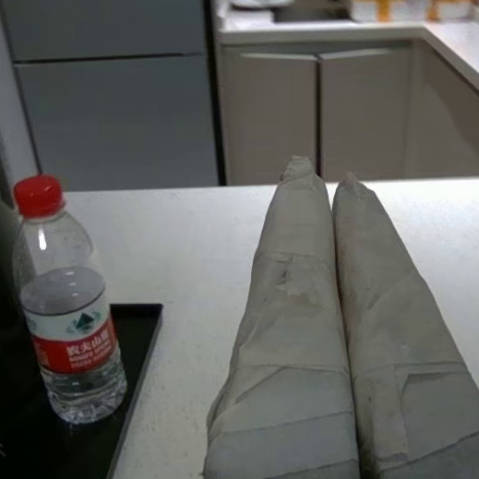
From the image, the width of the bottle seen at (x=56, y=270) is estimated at six centimetres.
